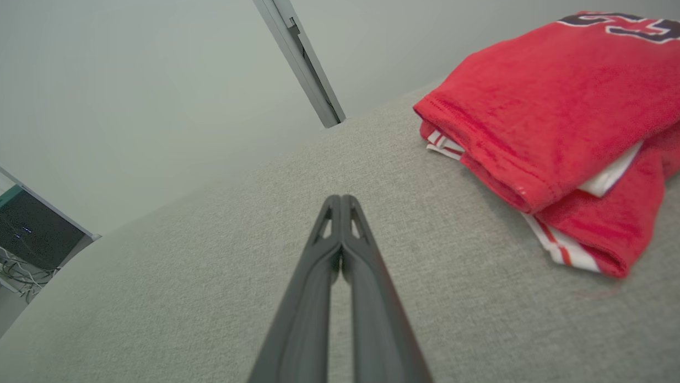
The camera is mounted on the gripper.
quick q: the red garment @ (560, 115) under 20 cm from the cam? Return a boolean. true
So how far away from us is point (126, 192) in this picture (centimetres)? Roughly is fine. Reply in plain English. In camera coordinates, point (126, 192) has a depth of 85 cm.
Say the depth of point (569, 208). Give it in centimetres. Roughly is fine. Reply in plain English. In this image, the depth of point (569, 208) is roughly 14 cm.
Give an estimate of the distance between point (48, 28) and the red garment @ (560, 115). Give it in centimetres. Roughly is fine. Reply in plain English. In the real scene, point (48, 28) and the red garment @ (560, 115) are separated by 94 cm, point to point.
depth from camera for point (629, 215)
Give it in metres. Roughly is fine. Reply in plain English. The range from the camera to point (629, 215) is 0.12 m.
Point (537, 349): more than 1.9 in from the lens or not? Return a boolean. true
